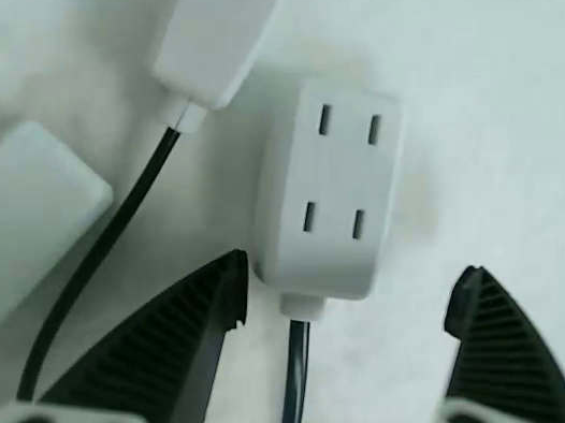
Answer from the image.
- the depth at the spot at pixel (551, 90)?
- 0.177 meters
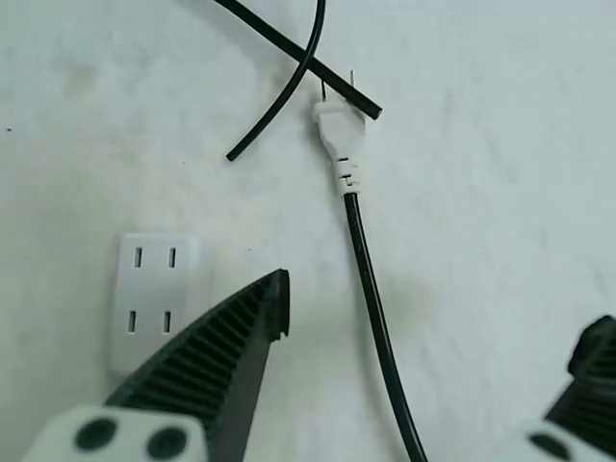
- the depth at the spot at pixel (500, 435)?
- 0.154 meters
